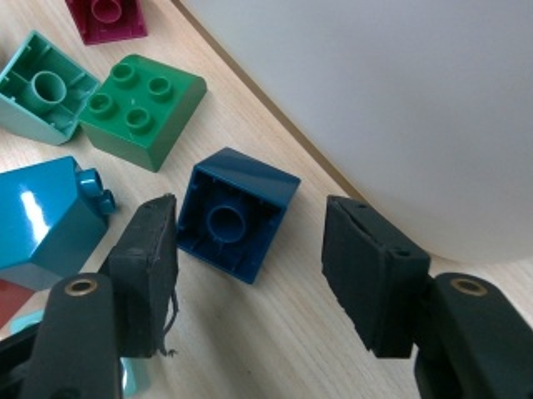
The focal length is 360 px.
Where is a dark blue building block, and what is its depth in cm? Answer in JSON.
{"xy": [240, 190], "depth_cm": 11.0}
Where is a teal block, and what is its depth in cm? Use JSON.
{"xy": [34, 100], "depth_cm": 14.1}
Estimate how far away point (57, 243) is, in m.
0.111
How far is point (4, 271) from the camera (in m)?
0.102
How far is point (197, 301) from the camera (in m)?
0.127
